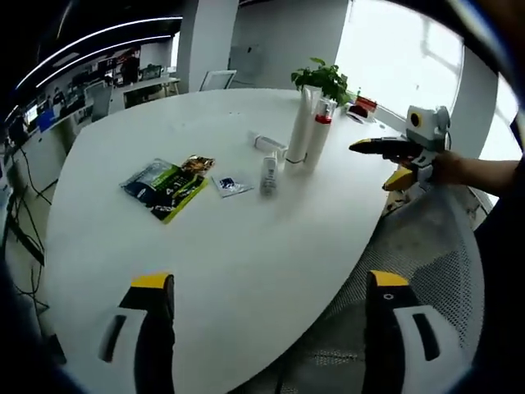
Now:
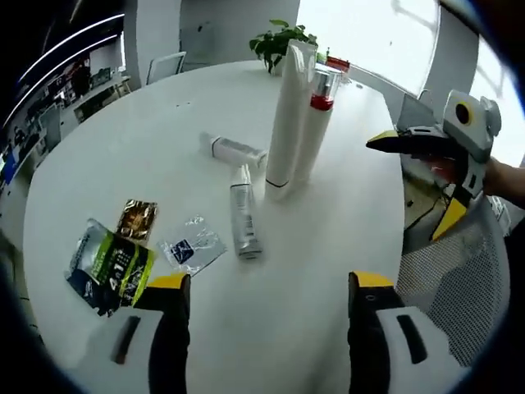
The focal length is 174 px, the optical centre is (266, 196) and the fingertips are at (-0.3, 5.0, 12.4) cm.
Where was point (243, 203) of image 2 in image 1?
[269, 165]
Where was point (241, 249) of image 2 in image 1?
[264, 185]
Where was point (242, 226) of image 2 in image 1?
[266, 173]
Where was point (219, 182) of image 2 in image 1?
[256, 159]
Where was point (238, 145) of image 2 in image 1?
[272, 141]
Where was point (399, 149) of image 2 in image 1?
[372, 151]
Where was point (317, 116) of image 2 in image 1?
[319, 126]
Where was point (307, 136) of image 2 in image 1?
[313, 138]
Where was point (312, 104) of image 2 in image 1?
[316, 119]
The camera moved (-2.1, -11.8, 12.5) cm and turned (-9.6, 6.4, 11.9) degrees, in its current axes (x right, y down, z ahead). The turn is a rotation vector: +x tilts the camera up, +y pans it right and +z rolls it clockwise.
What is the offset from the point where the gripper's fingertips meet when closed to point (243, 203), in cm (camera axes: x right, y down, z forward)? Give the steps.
Match in image 1: (269, 165)
Lens distortion: small
Corrected for the turn = (269, 165) rotated by (9.6, -6.4, -11.9) degrees = (239, 136)
Shift in y = 136 - 203 = -67 px
Pixels from centre = 136 - 196 = -60 px
Depth = (focal length × move down - pixels from centre × move ahead) / shift = (174 × (-11.8) - (-60) × 12.5) / (-67) = (-2053.2 - (-750)) / (-67) = -1303.2 / (-67) = 19.5 cm
Right of the camera = (x - centre x) × depth / focal length = (243 - 266) × 19.5 / 174 = -2.6 cm
Down from the camera = (y - centre y) × depth / focal length = (203 - 196) × 19.5 / 174 = 0.8 cm
Offset = (right, down, depth) - fingertips = (-2.6, 0.8, 19.5) - (-0.3, 5.0, 12.4) = (-2.3, -4.2, 7.1) cm
Between the fingers? no
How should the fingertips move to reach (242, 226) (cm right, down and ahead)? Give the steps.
Match in image 1: (266, 173)
Lens distortion: small
Corrected for the turn = (266, 173) rotated by (9.6, -6.4, -11.9) degrees = (238, 145)
Shift in y = 145 - 226 = -81 px
Pixels from centre = 145 - 196 = -51 px
Depth = (focal length × move down - pixels from centre × move ahead) / shift = (174 × (-11.8) - (-51) × 12.5) / (-81) = (-2053.2 - (-637.5)) / (-81) = -1415.7 / (-81) = 17.5 cm
Right of the camera = (x - centre x) × depth / focal length = (242 - 266) × 17.5 / 174 = -2.4 cm
Down from the camera = (y - centre y) × depth / focal length = (226 - 196) × 17.5 / 174 = 3.0 cm
Offset = (right, down, depth) - fingertips = (-2.4, 3.0, 17.5) - (-0.3, 5.0, 12.4) = (-2.1, -2.0, 5.1) cm
Between the fingers? no
